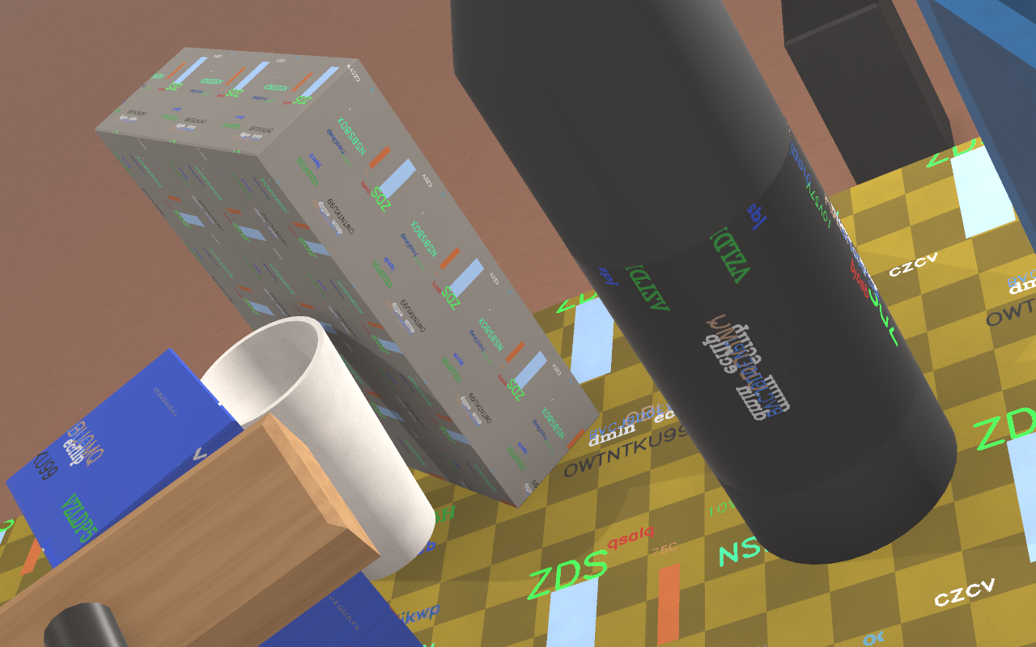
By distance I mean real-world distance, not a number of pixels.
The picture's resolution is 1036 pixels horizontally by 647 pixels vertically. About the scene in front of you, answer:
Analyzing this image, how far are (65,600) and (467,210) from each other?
102.15 inches

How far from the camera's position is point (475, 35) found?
0.577 m

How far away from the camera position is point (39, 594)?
300 mm

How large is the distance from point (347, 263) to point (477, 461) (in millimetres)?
117

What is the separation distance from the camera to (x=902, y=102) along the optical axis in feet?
7.315

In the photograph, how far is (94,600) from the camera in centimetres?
29.8

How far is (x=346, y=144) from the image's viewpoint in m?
0.727

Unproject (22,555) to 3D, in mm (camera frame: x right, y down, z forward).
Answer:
(-274, 128, 1009)

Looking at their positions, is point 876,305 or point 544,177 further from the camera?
point 876,305

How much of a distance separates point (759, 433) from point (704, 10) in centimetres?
15.7

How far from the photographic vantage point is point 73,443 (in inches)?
23.28

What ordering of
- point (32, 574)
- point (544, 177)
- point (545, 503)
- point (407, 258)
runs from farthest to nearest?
point (32, 574) > point (545, 503) > point (407, 258) > point (544, 177)

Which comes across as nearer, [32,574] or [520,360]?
[520,360]

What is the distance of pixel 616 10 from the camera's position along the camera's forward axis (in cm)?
56.0

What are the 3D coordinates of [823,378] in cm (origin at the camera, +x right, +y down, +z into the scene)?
(10.7, 1.9, 63.7)

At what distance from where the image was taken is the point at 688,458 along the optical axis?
0.775m

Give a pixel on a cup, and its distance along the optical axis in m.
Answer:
[328,430], 0.774 m

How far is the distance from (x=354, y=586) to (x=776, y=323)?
6.60 inches
